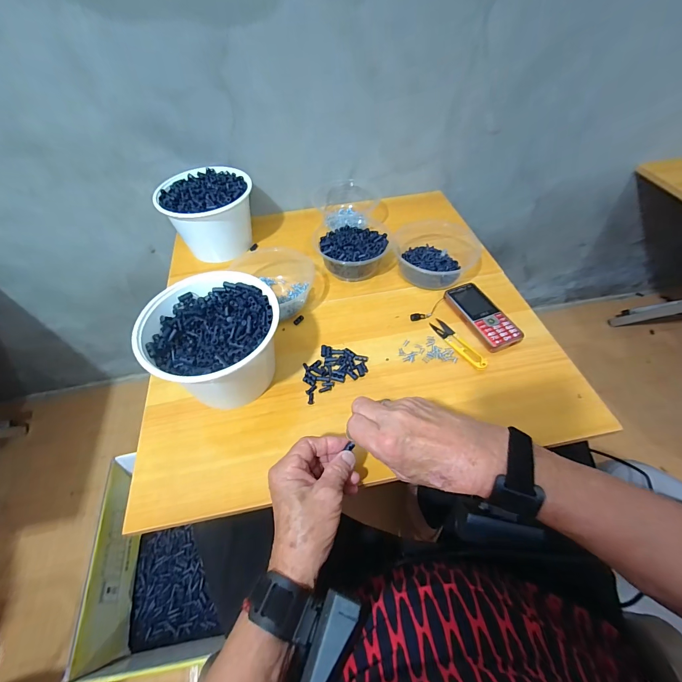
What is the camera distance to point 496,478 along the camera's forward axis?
27.5 centimetres

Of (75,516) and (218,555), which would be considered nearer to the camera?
(218,555)

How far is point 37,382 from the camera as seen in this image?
99.8cm

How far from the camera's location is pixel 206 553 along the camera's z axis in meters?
0.424

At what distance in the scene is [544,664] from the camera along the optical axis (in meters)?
0.252

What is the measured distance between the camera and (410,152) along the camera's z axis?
70.4 cm

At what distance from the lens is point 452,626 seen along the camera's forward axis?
27.4cm

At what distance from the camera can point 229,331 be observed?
42.4cm

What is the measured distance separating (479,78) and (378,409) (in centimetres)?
66.9

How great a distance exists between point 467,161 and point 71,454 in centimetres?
124.5

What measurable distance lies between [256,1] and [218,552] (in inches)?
30.14

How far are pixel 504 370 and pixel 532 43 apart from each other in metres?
0.577

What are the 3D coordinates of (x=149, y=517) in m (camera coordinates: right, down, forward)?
(-0.213, 0.196, 0.363)

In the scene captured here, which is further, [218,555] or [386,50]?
[386,50]

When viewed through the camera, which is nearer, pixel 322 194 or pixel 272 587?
pixel 272 587

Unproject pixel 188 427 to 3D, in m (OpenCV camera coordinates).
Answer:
(-0.203, 0.114, 0.435)

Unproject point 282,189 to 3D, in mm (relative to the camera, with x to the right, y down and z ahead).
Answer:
(-126, -324, 711)

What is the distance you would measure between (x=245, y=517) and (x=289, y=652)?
6.96 inches

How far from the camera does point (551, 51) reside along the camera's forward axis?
602 millimetres

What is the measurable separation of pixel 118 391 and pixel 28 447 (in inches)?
10.10

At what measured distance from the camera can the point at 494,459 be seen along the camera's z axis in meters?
0.283

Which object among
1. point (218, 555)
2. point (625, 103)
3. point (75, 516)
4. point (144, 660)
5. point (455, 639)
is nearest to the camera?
point (455, 639)

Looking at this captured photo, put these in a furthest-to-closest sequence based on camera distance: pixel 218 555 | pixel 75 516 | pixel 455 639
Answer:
pixel 75 516 → pixel 218 555 → pixel 455 639
